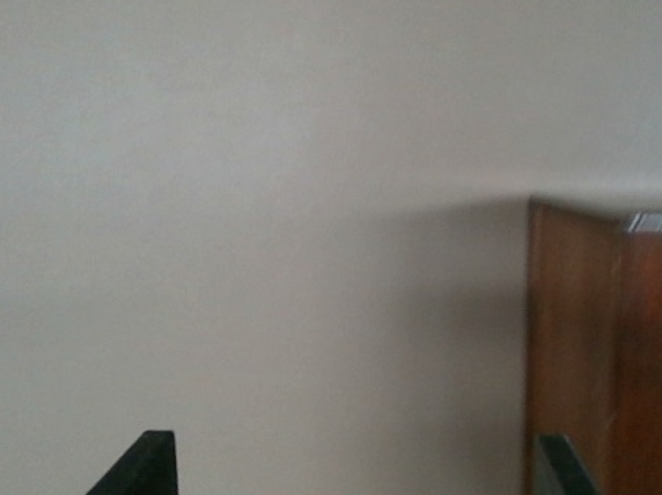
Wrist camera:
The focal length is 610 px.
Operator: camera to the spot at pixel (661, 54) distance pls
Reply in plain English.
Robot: Maybe 495 millimetres.
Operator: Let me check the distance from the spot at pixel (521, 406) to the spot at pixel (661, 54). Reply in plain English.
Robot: Best guess: 336 millimetres.
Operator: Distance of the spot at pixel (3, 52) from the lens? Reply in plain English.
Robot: Somewhere near 552 millimetres.
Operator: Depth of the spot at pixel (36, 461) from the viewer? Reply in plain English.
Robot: 600 millimetres or so.
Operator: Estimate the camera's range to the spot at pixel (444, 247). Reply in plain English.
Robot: Roughly 536 millimetres from the viewpoint.
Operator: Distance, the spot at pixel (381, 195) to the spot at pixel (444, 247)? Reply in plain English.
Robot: I get 72 millimetres.
